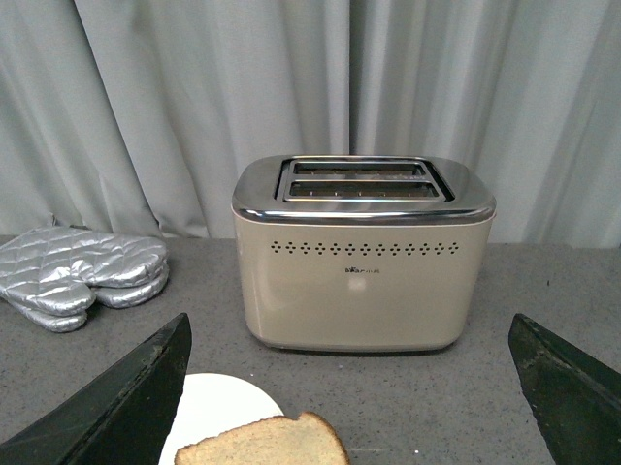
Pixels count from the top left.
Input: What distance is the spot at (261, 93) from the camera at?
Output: 51.4 centimetres
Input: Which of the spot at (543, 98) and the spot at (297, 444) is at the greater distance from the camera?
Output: the spot at (543, 98)
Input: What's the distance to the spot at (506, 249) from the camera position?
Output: 62.1 centimetres
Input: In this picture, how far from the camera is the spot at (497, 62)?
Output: 54.1 centimetres
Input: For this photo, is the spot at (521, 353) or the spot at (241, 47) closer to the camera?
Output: the spot at (521, 353)
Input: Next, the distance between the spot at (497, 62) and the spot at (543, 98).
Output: 8.1 centimetres
